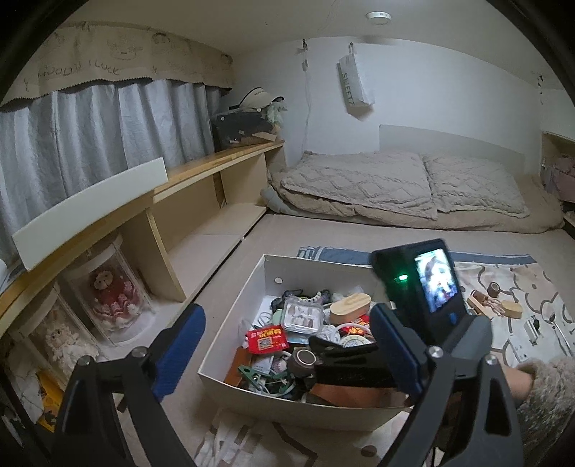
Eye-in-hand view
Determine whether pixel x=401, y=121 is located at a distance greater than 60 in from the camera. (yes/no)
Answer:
No
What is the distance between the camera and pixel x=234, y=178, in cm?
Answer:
Its depth is about 103.1 cm.
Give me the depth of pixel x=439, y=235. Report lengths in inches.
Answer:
29.4 in or so.
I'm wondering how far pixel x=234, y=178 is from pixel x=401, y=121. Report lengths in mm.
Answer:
Roughly 969 mm in a straight line.
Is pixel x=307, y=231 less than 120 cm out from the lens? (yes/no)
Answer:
Yes
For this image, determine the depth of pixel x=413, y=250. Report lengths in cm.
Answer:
About 13.7 cm from the camera.
